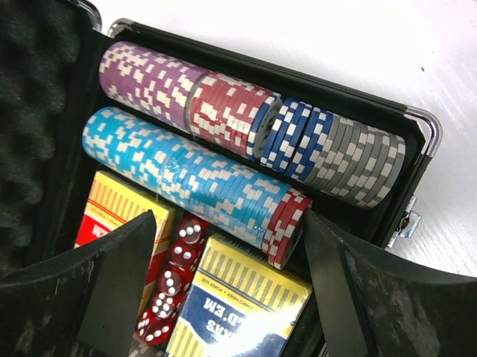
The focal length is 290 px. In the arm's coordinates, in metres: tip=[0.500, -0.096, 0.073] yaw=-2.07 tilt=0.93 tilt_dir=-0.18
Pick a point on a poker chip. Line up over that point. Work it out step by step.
Poker chip: at (231, 195)
Going straight down, the gripper lands at: (232, 217)
Gap right in the image: about -0.001 m
Gap up in the image: about 0.012 m
Image right, in the arm's axes = (cos(yaw), sin(yaw)) = (cos(-2.07), sin(-2.07)) = (-0.479, -0.878)
Image up, in the arm's axes = (-sin(yaw), cos(yaw)) = (0.878, -0.479)
Move = gap right * image right + gap up * image up = -0.001 * (-0.479, -0.878) + 0.012 * (0.878, -0.479) = (0.011, -0.005) m
Target = tip + move = (0.500, -0.096) + (0.011, -0.005) = (0.511, -0.101) m
Length of the move = sqrt(0.011^2 + (-0.005)^2) = 0.012 m
Lined up already (within 0.02 m)? 0.012 < 0.02, so yes
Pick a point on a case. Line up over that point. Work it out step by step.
Case: at (54, 46)
Going straight down, the gripper lands at: (232, 217)
Gap right in the image: about -0.111 m
Gap up in the image: about 0.103 m
Image right, in the arm's axes = (cos(yaw), sin(yaw)) = (cos(-2.07), sin(-2.07)) = (-0.479, -0.878)
Image up, in the arm's axes = (-sin(yaw), cos(yaw)) = (0.878, -0.479)
Move = gap right * image right + gap up * image up = -0.111 * (-0.479, -0.878) + 0.103 * (0.878, -0.479) = (0.144, 0.048) m
Target = tip + move = (0.500, -0.096) + (0.144, 0.048) = (0.644, -0.048) m
Length of the move = sqrt(0.144^2 + 0.048^2) = 0.152 m
Lined up already (within 0.02 m)? 0.152 >= 0.02, so no
